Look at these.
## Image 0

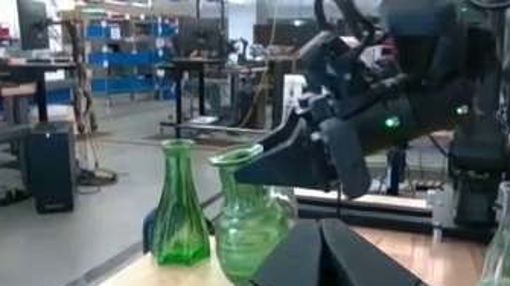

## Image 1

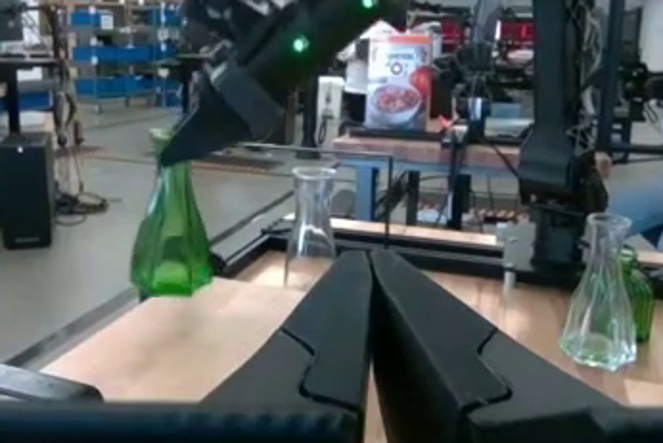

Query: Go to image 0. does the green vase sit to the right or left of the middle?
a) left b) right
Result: a)
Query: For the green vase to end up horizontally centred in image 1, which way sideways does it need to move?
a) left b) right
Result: b)
